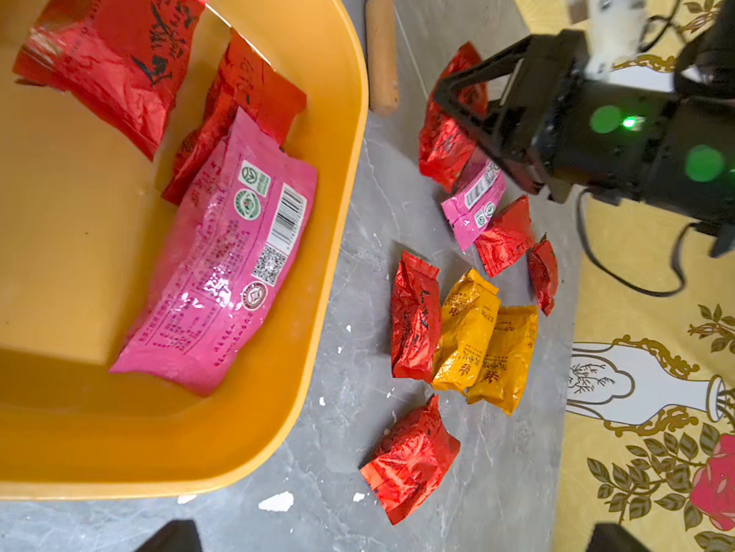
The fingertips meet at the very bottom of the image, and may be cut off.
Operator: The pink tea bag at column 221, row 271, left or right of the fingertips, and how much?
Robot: 7.8 centimeters left
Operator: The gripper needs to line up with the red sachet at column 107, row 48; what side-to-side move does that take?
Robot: 11.4 centimeters left
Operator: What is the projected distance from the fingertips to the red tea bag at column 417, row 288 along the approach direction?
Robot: Around 25.4 centimeters
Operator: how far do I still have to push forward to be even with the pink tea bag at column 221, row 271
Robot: Around 12.0 centimeters
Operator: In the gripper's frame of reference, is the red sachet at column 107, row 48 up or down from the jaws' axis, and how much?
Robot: 10.3 centimeters up
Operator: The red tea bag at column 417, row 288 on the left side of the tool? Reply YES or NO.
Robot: NO
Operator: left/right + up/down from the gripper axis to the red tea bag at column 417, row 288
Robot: 2.7 centimeters right; 5.1 centimeters down
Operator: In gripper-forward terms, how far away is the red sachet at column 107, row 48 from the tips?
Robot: Around 13.4 centimeters
